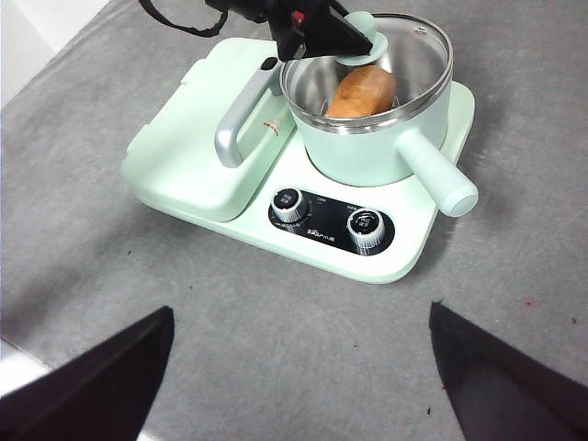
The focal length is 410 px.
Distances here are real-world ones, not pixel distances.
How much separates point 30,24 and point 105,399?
1702 mm

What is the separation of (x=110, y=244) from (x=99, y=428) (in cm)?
50.1

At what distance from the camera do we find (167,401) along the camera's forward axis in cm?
41.3

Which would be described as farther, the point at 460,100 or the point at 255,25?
the point at 255,25

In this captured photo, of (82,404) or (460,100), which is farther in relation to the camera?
(460,100)

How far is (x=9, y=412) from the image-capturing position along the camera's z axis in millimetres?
71

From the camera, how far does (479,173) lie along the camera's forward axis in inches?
18.16

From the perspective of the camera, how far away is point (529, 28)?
56.0cm

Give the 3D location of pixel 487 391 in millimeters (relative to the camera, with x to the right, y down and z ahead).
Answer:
(40, 37, 90)

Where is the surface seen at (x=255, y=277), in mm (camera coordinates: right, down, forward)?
(-51, 65, 462)

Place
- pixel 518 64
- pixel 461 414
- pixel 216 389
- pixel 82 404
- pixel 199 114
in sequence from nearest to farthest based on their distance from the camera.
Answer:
pixel 82 404, pixel 461 414, pixel 216 389, pixel 199 114, pixel 518 64

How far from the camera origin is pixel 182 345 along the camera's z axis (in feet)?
1.446

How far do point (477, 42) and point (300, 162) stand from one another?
0.318m

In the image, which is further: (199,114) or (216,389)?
(199,114)

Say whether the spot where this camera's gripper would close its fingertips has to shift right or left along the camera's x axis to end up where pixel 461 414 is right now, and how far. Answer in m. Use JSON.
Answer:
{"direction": "right", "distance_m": 0.039}

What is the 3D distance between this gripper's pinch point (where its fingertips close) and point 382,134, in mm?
262

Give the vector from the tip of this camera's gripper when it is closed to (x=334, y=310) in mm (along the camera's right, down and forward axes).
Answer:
(33, 63, 296)

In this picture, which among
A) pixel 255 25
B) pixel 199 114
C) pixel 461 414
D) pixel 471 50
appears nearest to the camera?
pixel 461 414

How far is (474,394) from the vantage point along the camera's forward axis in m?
0.096

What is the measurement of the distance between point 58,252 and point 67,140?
0.739 ft

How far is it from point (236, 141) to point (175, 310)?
20.1cm

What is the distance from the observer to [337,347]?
1.310ft

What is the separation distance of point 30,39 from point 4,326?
1.268m

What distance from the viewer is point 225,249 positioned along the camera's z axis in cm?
49.2

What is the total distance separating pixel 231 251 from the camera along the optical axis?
19.26 inches

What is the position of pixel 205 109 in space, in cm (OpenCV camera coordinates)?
(-11.5, -13.2, 50.0)

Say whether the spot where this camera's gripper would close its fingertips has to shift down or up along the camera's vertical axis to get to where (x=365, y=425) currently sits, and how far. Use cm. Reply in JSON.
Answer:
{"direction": "down", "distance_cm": 14.8}
